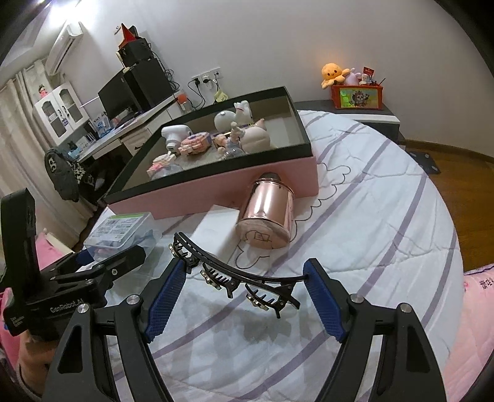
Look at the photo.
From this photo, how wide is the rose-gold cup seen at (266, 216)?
That'd be about 4.0 centimeters.
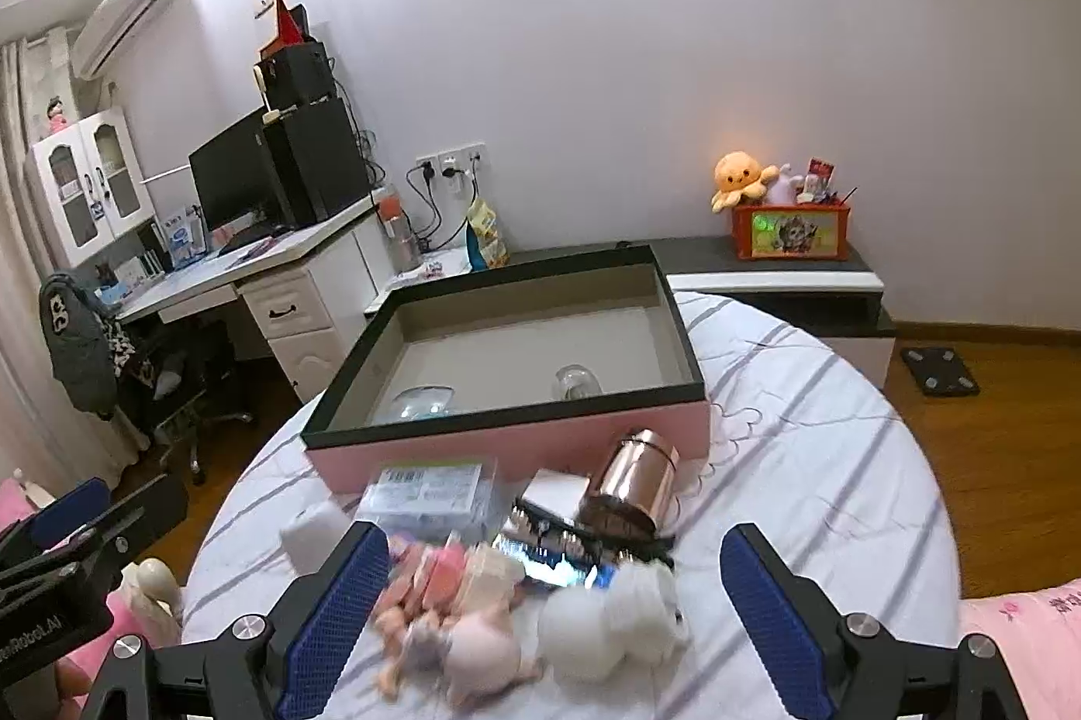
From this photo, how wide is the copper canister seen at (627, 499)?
That'd be about 4.1 centimeters.
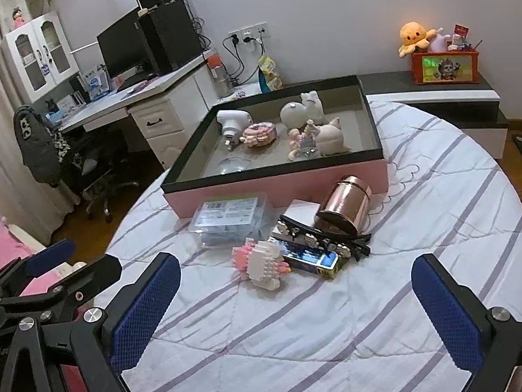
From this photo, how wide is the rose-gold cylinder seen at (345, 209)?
That'd be about 4.2 centimeters.
